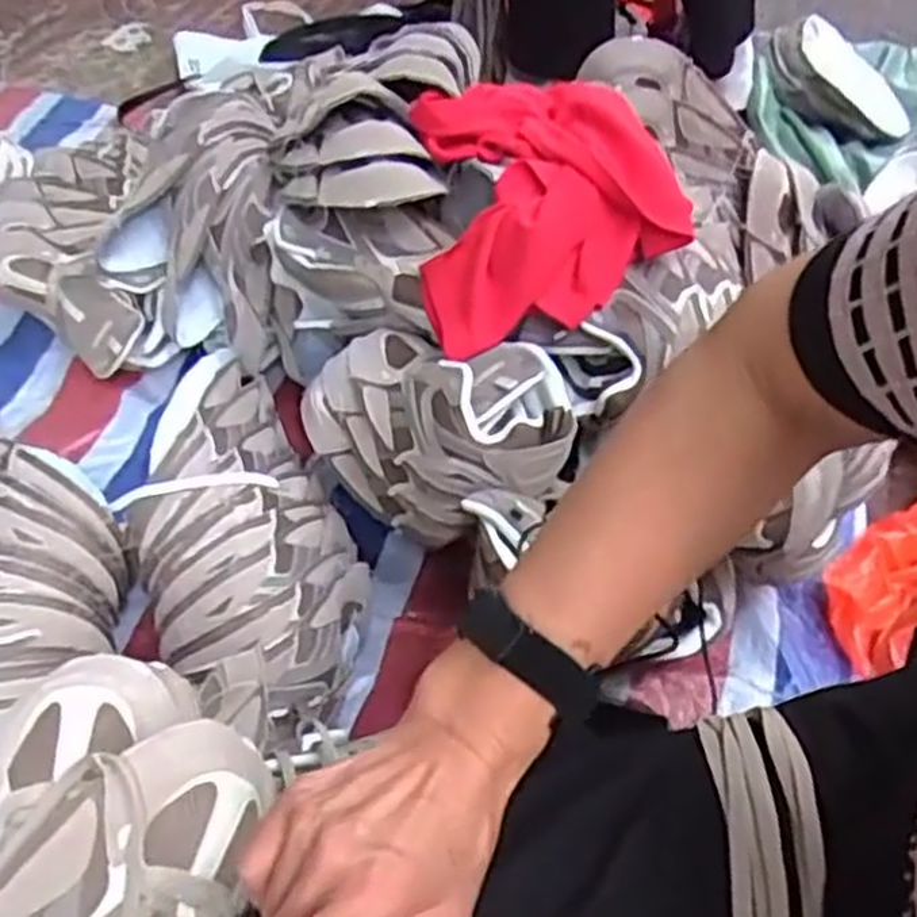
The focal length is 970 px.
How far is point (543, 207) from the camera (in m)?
0.780
